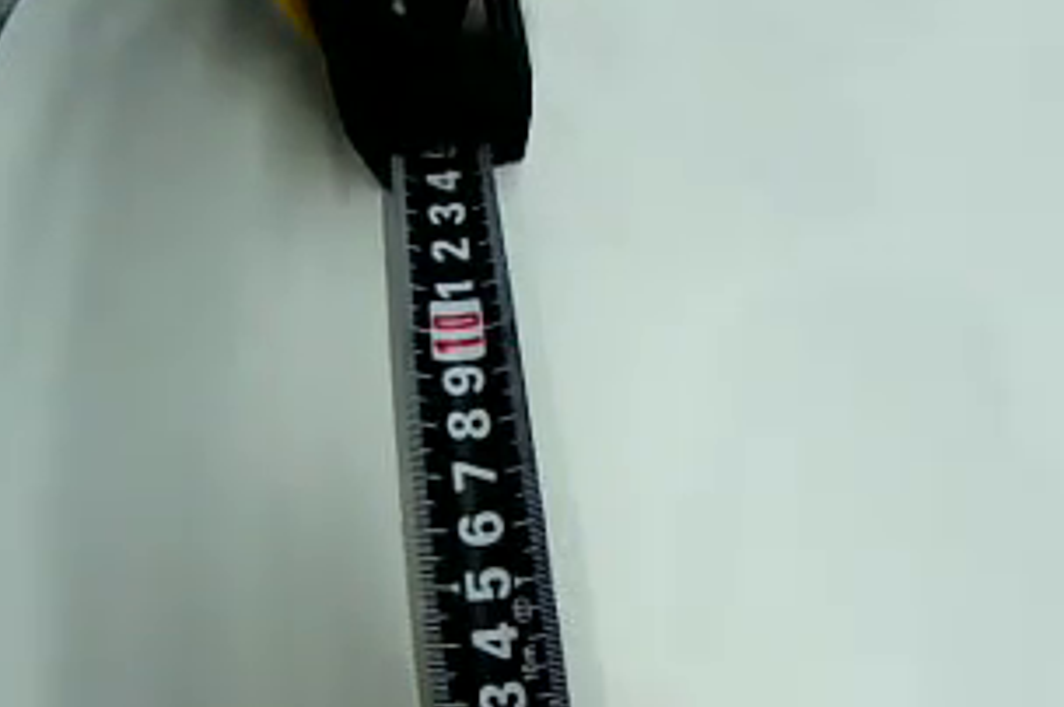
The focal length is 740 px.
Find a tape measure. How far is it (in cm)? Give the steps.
Location: (484, 593)
Endpoints: (406, 527), (542, 508)
Size in the image = √((542 - 406)² + (527 - 508)²) = 137 px
Physical size ≈ 2.4 cm
Distance from the camera = focal length × physical size / size in the image = 740 × 2.4 / 137 = 13.0 cm
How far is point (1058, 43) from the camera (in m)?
0.19
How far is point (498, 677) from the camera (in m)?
0.12
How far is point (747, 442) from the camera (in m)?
0.14
